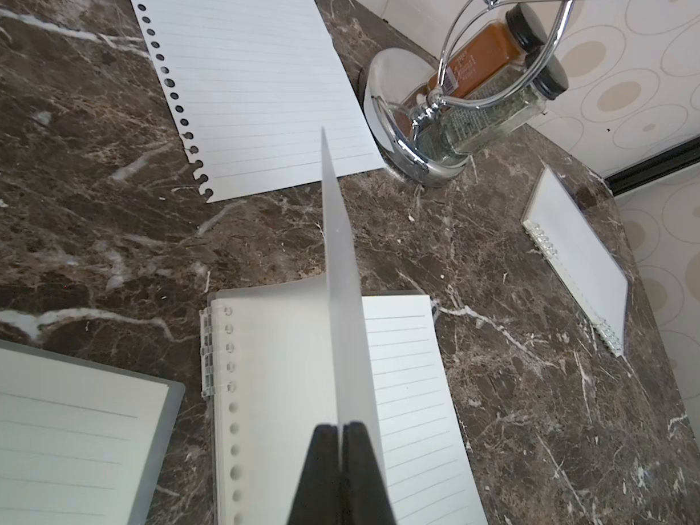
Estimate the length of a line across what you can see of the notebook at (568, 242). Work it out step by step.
Real size ≈ 21.5 cm
Endpoints: (533, 191), (624, 323)
Size in pixels = √((624 - 533)² + (323 - 191)²) = 160 px
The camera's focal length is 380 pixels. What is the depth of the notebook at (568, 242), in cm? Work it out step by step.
Distance from the camera = focal length × real size / size in pixels = 380 × 21.5 / 160 = 51.1 cm
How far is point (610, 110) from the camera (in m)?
0.63
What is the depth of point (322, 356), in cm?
24.7
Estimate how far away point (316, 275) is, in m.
0.27
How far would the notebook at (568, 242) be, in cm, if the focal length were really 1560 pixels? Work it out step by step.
Distance from the camera = focal length × real size / size in pixels = 1560 × 21.5 / 160 = 209.6 cm
